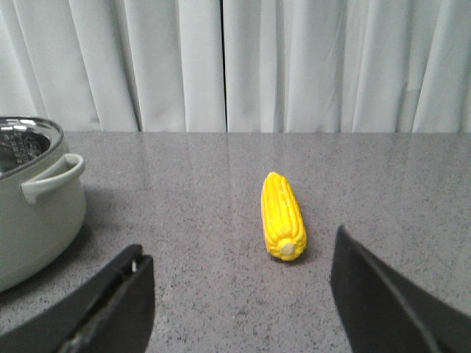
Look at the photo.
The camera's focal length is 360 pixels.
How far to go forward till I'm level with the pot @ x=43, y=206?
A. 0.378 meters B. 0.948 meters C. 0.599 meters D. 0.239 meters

D.

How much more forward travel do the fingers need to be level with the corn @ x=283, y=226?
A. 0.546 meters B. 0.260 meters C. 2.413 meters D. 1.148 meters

B.

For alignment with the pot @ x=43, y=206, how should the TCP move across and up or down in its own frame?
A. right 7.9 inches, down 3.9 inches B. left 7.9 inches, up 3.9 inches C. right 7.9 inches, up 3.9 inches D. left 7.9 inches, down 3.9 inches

D.

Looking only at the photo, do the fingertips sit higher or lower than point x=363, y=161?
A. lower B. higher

A.

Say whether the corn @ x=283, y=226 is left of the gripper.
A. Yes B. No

B.

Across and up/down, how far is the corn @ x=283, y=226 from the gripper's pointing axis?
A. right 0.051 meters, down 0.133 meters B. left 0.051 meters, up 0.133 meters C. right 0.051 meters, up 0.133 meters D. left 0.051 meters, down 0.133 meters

A.

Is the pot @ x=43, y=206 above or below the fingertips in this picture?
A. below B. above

B.

